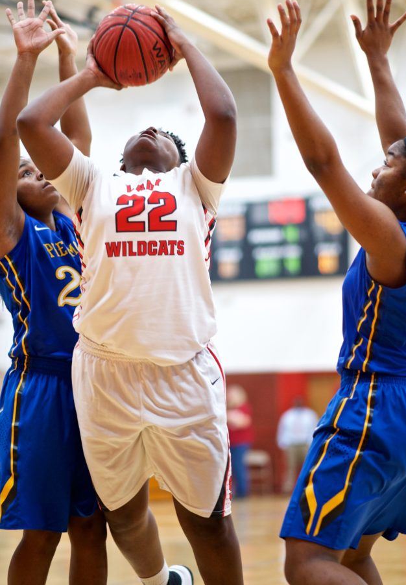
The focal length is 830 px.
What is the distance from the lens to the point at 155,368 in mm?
3118

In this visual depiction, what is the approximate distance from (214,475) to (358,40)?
1.98 m

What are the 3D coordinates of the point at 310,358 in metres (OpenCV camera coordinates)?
(2.16, 1.33, 16.79)

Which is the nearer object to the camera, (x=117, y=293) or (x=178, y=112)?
(x=117, y=293)

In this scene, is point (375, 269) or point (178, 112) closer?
point (375, 269)

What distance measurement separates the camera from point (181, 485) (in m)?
3.13

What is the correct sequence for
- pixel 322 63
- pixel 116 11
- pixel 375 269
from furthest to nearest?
pixel 322 63, pixel 116 11, pixel 375 269

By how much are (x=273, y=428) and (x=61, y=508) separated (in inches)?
555

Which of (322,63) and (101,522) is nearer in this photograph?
(101,522)

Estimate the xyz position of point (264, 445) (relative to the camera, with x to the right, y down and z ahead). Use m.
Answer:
(1.26, 3.14, 17.10)

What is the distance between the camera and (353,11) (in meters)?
13.6

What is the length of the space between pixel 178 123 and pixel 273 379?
5584 mm

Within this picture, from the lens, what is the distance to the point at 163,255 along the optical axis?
3105 mm

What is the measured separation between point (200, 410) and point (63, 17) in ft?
38.1

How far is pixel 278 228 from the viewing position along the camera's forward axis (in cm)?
1585

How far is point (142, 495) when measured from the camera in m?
3.39

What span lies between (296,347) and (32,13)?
45.2 ft

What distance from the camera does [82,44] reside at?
15168mm

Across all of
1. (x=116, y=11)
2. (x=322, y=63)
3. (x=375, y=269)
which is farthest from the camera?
(x=322, y=63)

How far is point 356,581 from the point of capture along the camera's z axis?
265 centimetres

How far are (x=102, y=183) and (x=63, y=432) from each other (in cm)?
101

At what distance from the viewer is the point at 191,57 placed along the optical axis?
10.6 feet

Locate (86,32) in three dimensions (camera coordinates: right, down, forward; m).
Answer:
(-2.21, -4.92, 15.87)
